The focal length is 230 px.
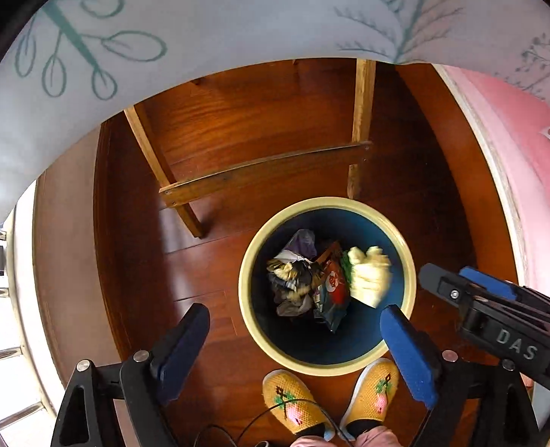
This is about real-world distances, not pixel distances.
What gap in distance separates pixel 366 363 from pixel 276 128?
0.586m

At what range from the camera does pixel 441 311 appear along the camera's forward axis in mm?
495

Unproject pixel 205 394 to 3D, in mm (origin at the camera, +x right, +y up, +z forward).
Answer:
(-201, -451, 488)

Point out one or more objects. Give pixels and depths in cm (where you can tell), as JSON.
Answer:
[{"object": "purple bag", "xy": [304, 240], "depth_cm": 40.5}, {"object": "round bin", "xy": [330, 204], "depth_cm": 30.7}, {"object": "black cable", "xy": [273, 406]}, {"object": "white leaf-print cloth", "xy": [209, 28]}, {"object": "cream crumpled bag", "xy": [370, 276]}]

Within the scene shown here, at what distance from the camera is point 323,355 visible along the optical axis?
30.0 centimetres

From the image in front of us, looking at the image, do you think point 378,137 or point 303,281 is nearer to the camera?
point 303,281

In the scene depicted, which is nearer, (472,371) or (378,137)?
(472,371)

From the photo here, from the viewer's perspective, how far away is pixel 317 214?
1.122ft

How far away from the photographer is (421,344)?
7.0 centimetres

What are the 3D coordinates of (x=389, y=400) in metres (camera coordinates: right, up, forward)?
(0.271, -0.424, 0.393)

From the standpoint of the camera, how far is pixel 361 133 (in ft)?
1.320

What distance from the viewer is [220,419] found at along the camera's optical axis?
46.6 centimetres

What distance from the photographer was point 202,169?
0.593 meters

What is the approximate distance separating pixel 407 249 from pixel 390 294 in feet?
0.257

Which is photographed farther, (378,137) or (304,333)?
(378,137)

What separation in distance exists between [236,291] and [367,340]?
333mm

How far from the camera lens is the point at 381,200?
0.555m

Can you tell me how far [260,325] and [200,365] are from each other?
0.366 meters
